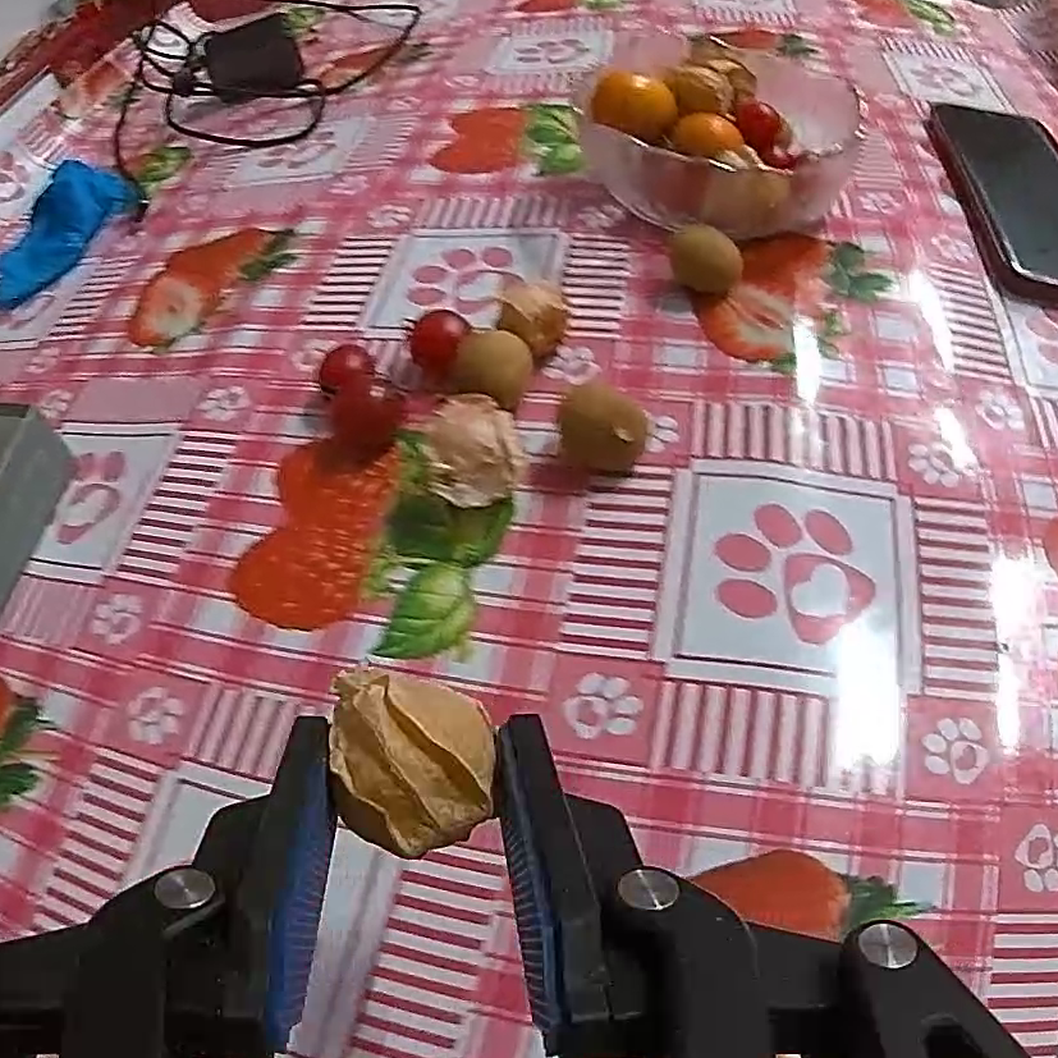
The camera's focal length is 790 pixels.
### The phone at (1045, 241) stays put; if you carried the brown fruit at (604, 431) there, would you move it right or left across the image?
Right.

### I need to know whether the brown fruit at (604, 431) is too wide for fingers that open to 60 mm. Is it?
No.

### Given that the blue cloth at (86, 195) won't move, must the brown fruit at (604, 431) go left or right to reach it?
Left.

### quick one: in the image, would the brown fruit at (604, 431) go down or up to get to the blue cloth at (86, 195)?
Up.

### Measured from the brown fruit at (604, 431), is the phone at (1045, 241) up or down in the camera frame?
Up.

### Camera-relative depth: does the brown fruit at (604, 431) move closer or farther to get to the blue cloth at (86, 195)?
Farther.

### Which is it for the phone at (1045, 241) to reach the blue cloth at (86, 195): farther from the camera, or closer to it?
Farther.

